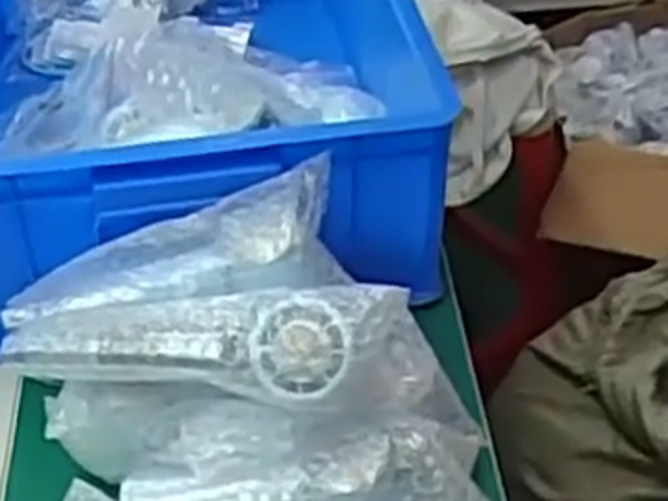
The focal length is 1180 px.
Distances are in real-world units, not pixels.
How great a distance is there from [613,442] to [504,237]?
620 millimetres

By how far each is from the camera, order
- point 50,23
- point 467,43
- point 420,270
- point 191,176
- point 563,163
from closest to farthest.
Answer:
point 191,176 < point 420,270 < point 50,23 < point 467,43 < point 563,163

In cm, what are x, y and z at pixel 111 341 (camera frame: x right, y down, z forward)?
(-11.9, 4.9, 63.1)

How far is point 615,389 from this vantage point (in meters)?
1.08

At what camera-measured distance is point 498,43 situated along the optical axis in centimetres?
124.9

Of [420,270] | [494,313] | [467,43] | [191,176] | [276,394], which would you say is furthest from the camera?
[494,313]

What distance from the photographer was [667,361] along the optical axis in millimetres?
1079

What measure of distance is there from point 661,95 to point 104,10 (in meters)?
0.85

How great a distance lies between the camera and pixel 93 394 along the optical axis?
26.43 inches

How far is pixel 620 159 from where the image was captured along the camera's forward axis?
1.50m

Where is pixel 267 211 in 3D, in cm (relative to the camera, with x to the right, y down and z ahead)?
(-3.9, -2.3, 69.4)

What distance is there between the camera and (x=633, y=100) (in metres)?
1.61

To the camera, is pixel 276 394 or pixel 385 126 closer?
pixel 276 394

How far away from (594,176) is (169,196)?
86.8 centimetres

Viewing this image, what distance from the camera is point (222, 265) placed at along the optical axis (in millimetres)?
681

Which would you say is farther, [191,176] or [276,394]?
[191,176]

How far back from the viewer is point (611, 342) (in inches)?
42.70

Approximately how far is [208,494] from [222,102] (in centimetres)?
24.3

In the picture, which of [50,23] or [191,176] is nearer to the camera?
[191,176]

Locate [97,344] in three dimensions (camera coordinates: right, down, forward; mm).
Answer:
(-127, 50, 629)

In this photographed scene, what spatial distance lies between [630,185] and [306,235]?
2.864 ft

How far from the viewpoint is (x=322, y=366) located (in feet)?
2.07

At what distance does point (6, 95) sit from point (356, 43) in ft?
0.99
